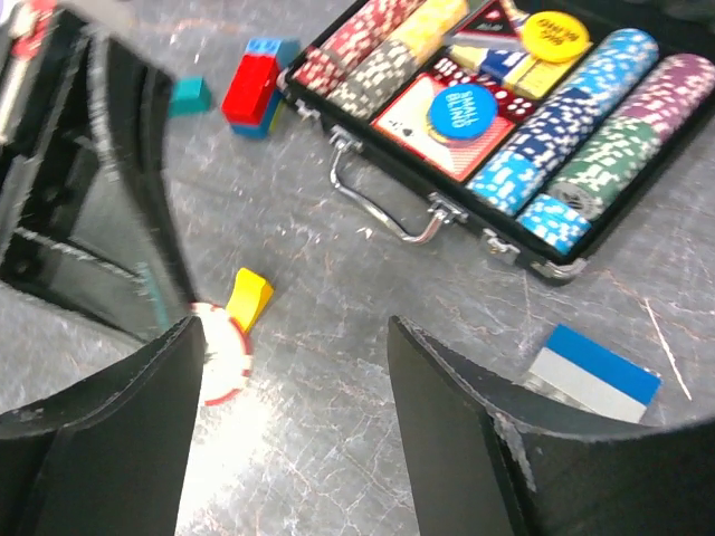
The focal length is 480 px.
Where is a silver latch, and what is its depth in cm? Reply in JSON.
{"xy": [502, 250], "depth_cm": 33.5}
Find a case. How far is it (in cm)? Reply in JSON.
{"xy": [683, 36], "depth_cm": 35.6}
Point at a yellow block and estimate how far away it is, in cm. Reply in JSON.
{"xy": [251, 295], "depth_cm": 38.1}
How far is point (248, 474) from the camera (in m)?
0.350
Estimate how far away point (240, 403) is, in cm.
37.0
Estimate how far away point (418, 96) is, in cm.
40.3
